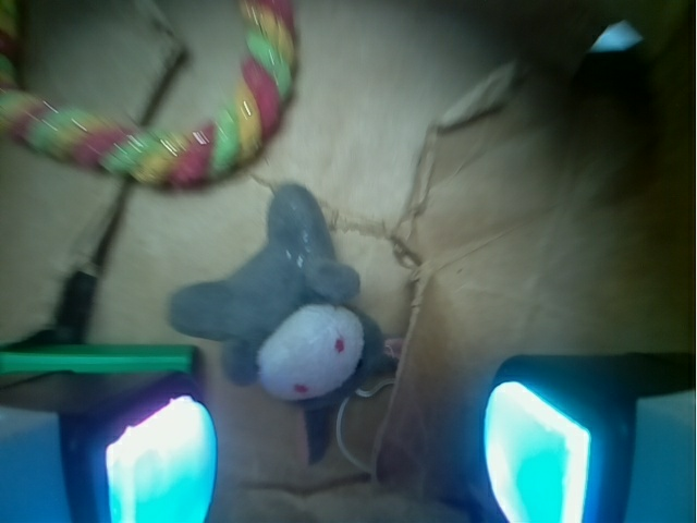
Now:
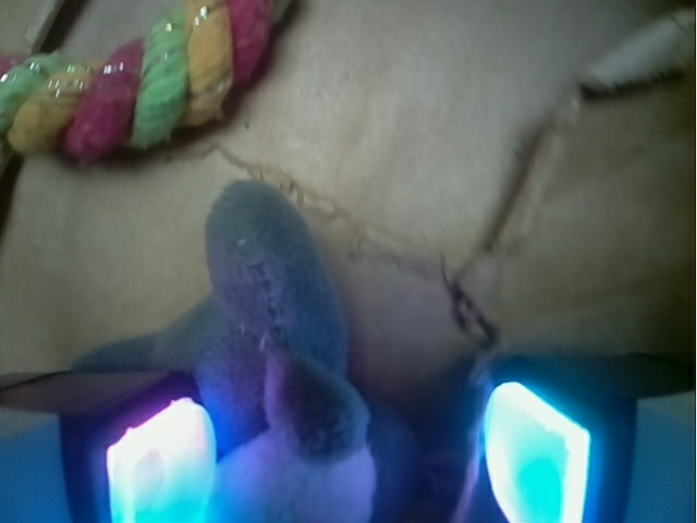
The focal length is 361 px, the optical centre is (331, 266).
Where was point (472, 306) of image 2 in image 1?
[401, 246]
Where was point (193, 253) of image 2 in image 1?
[241, 235]
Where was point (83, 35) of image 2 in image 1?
[166, 115]
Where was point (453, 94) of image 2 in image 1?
[378, 135]
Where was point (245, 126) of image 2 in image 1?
[266, 162]
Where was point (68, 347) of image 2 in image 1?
[162, 302]
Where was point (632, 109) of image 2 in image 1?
[474, 131]
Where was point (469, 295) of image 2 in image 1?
[400, 240]
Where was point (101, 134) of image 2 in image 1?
[194, 169]
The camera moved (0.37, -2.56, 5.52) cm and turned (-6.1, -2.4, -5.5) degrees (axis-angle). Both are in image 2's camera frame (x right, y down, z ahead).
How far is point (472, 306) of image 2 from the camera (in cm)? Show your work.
Match in image 1: (401, 246)
Lens distortion: small
Without the rotation = (401, 246) rotated by (6.1, 2.4, 5.5) degrees = (421, 214)
Shift in y = 214 - 306 = -92 px
Pixels from centre = 214 - 266 = -52 px
Depth = (focal length × move down - pixels from centre × move ahead) / shift = (361 × (-2.56) - (-52) × 5.52) / (-92) = (-924.16 - (-287.04)) / (-92) = -637.12 / (-92) = 6.9 cm
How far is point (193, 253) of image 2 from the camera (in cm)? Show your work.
Match in image 1: (241, 235)
Lens distortion: small
Without the rotation = (241, 235) rotated by (6.1, 2.4, 5.5) degrees = (261, 188)
Shift in x = 261 - 193 = 68 px
Pixels from centre = 261 - 331 = -70 px
Depth = (focal length × move right - pixels from centre × move ahead) / shift = (361 × 0.37 - (-70) × 5.52) / 68 = (133.57 - (-386.4)) / 68 = 519.97 / 68 = 7.6 cm
